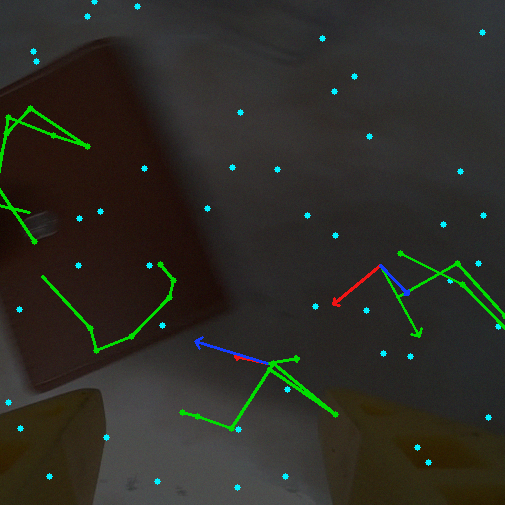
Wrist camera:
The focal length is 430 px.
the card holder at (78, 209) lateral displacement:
Left by 1.8 in.
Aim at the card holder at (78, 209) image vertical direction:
Up.
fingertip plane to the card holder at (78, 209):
2.7 in.
